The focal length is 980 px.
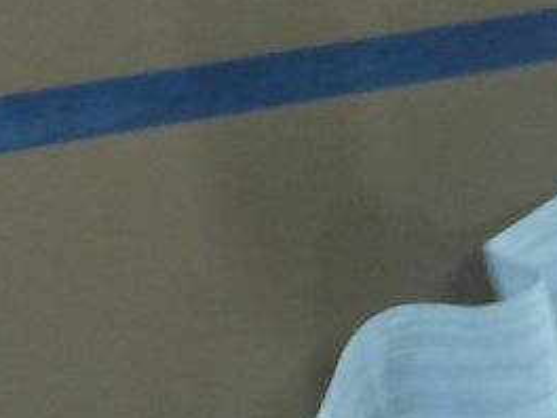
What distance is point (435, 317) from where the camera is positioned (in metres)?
0.187

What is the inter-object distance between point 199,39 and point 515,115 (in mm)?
63

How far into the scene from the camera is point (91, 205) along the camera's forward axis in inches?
6.96

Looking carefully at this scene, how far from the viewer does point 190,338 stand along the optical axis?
7.23 inches

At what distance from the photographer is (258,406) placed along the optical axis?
18.8 cm

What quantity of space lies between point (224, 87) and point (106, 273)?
1.59 inches

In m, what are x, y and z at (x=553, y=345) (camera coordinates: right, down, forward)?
(0.052, 0.026, 0.194)

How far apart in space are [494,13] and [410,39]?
1.8 cm

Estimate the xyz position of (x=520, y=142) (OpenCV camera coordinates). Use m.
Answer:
(0.047, -0.013, 0.193)

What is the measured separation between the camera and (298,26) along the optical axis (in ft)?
0.594

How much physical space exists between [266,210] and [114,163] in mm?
30

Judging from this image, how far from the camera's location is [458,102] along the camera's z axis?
7.47 inches

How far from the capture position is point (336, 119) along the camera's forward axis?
18.5cm

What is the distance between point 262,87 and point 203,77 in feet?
0.037

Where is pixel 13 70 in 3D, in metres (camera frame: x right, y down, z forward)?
(-0.047, -0.025, 0.171)

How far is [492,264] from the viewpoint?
7.57 inches

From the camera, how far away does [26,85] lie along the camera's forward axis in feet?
0.564

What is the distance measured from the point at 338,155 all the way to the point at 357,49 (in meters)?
0.020
